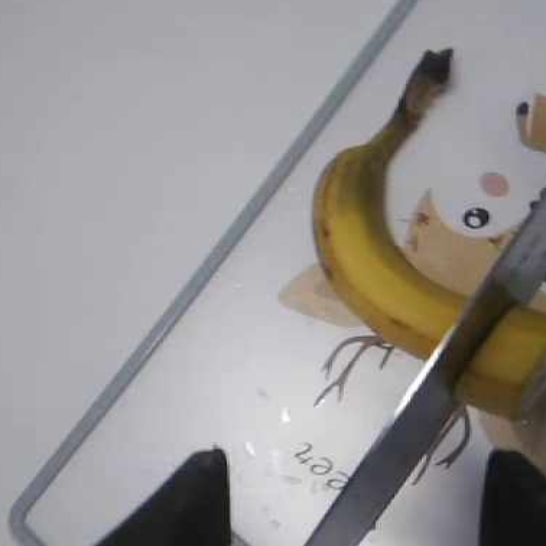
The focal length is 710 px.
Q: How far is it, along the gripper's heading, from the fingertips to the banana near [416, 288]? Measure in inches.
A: The fingertips would draw level with the banana near [416, 288] after a forward move of 6.6 in.
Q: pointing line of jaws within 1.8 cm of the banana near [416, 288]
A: nope
